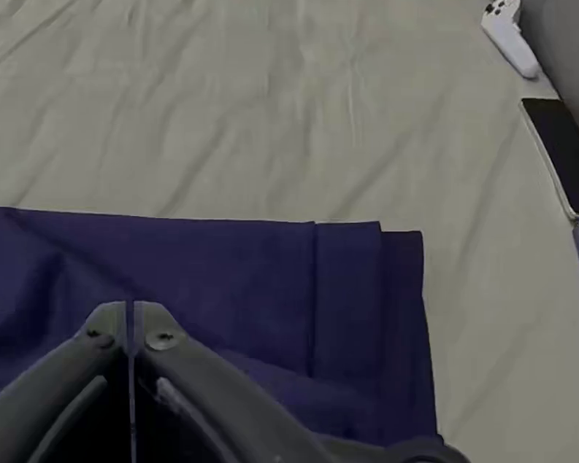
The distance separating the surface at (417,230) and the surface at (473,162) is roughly 3.9 inches.
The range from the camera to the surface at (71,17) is 16.5 inches.
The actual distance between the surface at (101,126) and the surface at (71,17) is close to 8.3 inches.
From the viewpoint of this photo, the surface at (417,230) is 13.2 inches away.
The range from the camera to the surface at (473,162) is 14.8 inches.
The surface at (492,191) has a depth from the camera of 14.3 inches.
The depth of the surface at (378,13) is 18.9 inches.
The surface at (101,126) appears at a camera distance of 13.5 inches.
